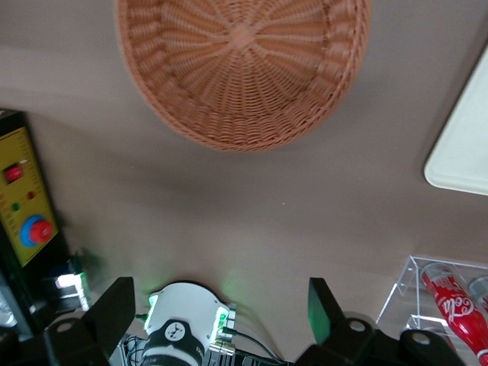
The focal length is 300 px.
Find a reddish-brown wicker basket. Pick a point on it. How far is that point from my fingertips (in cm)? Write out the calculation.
Where the fingertips would meet: pixel (224, 281), depth ≈ 16.3 cm
Reddish-brown wicker basket: pixel (242, 75), depth ≈ 40.6 cm
Ahead = object depth - fingertip depth = 40.6 - 16.3 = 24.3 cm
Right of the fingertips ≈ 0.8 cm
Down from the fingertips ≈ -20.5 cm
Total distance = √(ahead² + right² + down²) = √(24.3² + 0.8² + (-20.5)²) = 31.8 cm
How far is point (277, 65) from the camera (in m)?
0.397
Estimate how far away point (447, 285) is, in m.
0.508
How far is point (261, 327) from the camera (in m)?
0.723
